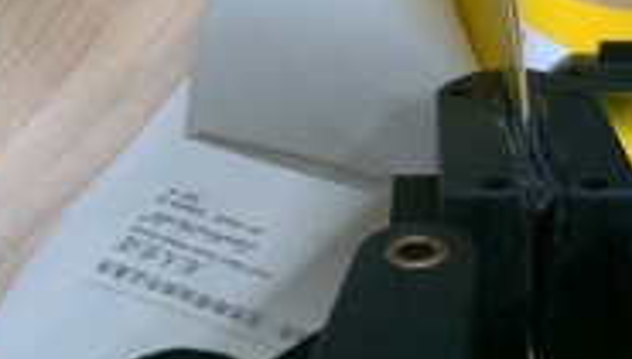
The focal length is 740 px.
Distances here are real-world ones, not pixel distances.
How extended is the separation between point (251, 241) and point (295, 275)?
0.66 inches

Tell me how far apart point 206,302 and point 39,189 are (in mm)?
57

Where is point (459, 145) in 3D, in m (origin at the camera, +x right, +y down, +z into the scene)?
(0.019, -0.005, 0.096)

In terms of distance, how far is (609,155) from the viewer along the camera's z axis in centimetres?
8.8

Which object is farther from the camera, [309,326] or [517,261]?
[309,326]

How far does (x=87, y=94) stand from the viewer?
24.3 centimetres

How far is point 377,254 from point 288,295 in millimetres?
147

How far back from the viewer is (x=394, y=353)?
6.3 centimetres

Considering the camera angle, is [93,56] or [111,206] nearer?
[111,206]

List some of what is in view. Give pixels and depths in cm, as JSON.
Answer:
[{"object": "white pages", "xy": [196, 241], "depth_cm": 22.5}]

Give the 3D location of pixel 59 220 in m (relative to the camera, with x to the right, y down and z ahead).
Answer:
(-0.069, 0.011, 0.222)

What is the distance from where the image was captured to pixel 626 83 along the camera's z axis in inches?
8.11

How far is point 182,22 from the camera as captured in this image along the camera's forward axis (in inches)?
10.32

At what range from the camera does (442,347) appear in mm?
63

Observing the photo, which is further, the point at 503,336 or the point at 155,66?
the point at 155,66

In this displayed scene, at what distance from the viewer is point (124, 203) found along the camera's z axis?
22.7 cm

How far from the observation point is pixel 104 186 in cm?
22.9

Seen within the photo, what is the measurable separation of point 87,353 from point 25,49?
99mm
